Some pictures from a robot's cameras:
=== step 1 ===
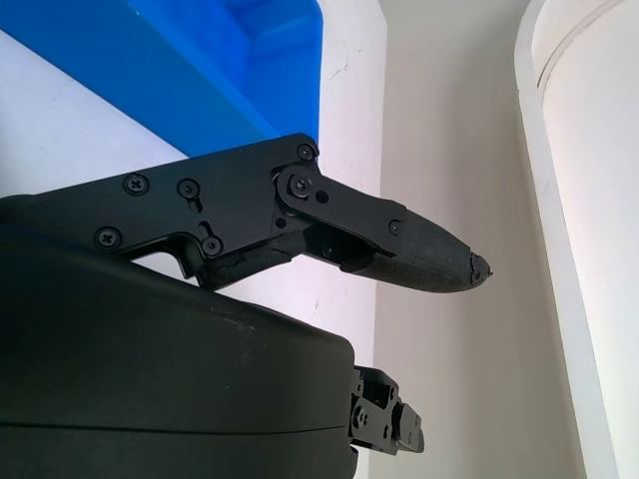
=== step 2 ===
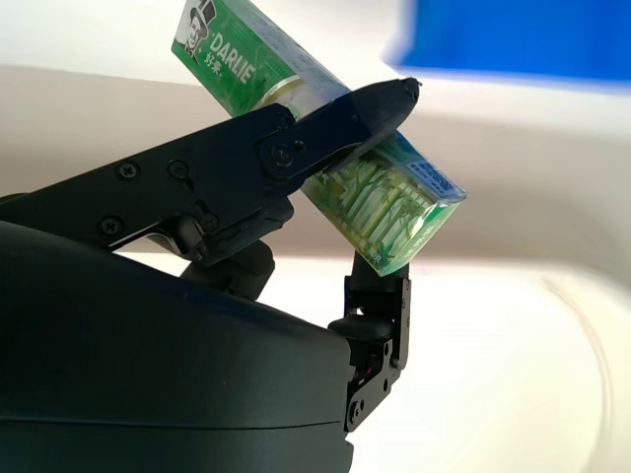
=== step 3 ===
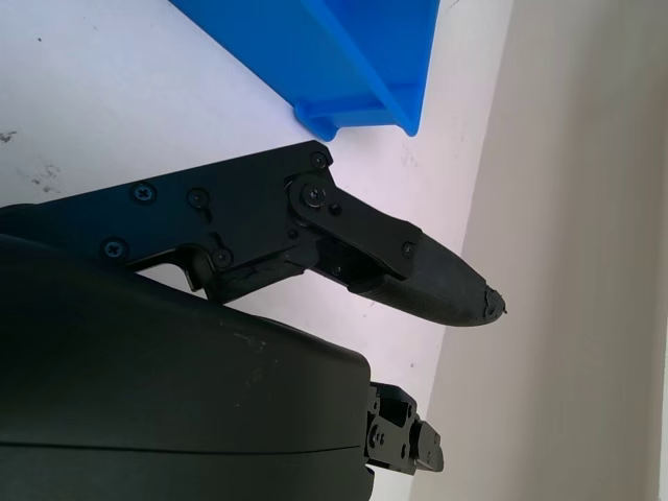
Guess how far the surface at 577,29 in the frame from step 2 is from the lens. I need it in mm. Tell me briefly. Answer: 237 mm.
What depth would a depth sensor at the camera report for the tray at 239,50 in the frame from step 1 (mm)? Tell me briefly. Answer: 355 mm or so.
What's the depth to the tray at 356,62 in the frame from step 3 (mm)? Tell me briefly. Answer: Maybe 201 mm.
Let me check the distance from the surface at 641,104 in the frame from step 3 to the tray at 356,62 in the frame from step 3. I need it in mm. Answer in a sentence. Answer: That's roughly 536 mm.
